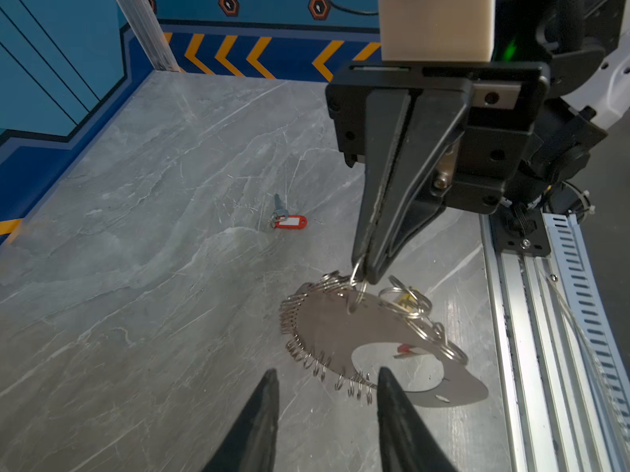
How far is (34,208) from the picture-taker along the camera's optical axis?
47.7 cm

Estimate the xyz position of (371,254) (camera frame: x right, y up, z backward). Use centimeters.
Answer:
(2.2, -0.7, -10.5)

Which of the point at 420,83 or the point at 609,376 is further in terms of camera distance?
the point at 609,376

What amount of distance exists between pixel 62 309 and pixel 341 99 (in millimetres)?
449

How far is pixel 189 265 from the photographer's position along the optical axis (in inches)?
15.38

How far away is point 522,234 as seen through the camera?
1.186 ft

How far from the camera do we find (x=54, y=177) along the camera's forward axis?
1.704ft

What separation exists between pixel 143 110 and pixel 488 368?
28.90 inches

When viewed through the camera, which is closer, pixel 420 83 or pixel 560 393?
pixel 420 83

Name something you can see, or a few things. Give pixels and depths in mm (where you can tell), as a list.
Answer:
- ring plate (328, 327)
- red-tagged key (290, 221): 410 mm

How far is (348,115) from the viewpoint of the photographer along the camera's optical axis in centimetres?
14.8

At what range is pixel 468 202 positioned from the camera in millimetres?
150

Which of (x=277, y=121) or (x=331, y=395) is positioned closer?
(x=331, y=395)

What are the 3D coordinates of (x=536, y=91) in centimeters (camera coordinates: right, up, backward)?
(9.5, 5.8, -10.9)

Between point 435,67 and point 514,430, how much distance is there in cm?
33.5

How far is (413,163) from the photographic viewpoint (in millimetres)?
108

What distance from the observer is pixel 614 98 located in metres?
0.242

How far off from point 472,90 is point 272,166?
15.40 inches
